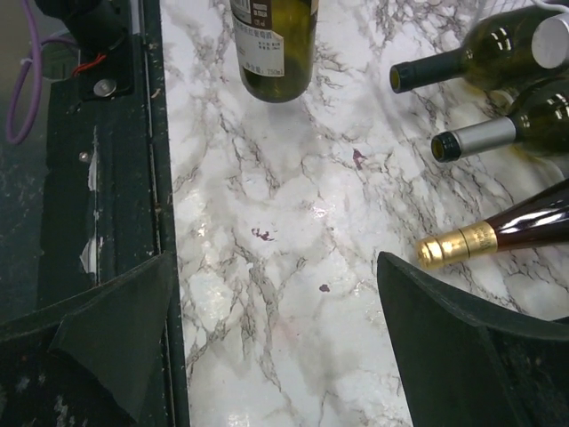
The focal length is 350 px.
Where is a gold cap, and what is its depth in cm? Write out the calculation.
Pixel: (459, 245)
Edges: (418, 256), (495, 234)
Size in the image = √((495 − 418)² + (256 − 234)²) = 80 px
True size ≈ 6.6 cm
Depth = focal length × true size ÷ size in the image = 350 × 6.6 ÷ 80 = 28.9 cm
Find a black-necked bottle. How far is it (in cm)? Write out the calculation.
Pixel: (492, 60)
Edges: (470, 30), (485, 90)
Size in the image = √((485 − 470)² + (90 − 30)²) = 62 px
True size ≈ 6.3 cm
Depth = focal length × true size ÷ size in the image = 350 × 6.3 ÷ 62 = 35.6 cm
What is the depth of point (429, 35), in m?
0.44
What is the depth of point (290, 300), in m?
0.33
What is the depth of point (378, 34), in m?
0.45
